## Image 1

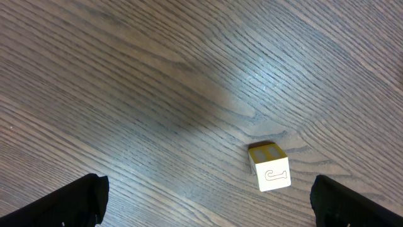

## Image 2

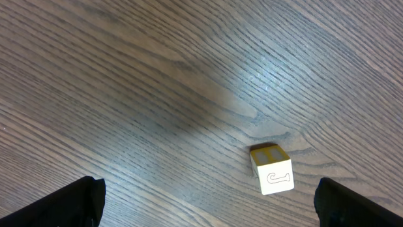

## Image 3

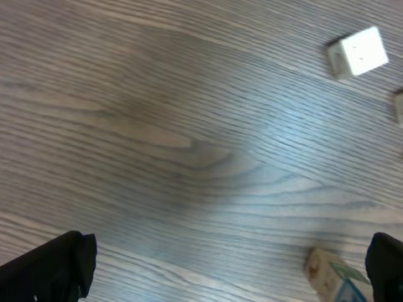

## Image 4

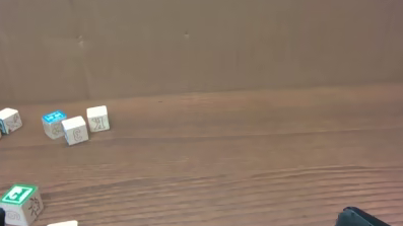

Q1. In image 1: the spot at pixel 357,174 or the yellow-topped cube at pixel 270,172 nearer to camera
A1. Looks like the yellow-topped cube at pixel 270,172.

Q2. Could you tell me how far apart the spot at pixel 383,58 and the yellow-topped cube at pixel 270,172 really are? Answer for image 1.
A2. roughly 14.7 cm

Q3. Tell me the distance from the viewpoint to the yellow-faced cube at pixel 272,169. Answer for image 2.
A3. It's about 18.1 cm away.

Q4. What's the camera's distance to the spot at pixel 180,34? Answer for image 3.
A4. Approximately 24.3 cm.

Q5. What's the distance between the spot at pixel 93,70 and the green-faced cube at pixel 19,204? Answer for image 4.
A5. Roughly 32.6 cm.

